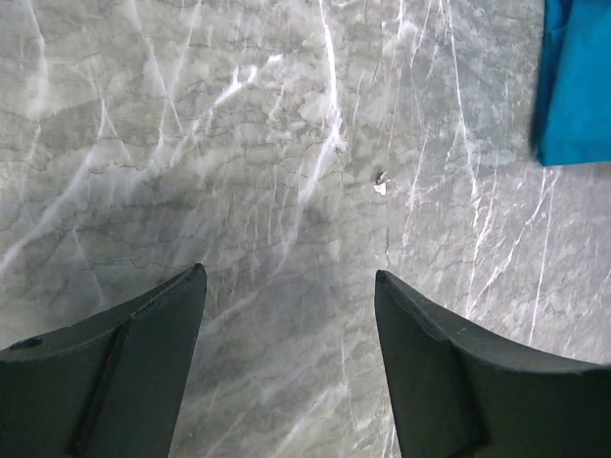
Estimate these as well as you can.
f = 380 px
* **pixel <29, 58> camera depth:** 120mm
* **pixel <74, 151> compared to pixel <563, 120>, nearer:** pixel <74, 151>
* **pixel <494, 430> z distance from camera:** 59mm
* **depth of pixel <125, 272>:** 138mm
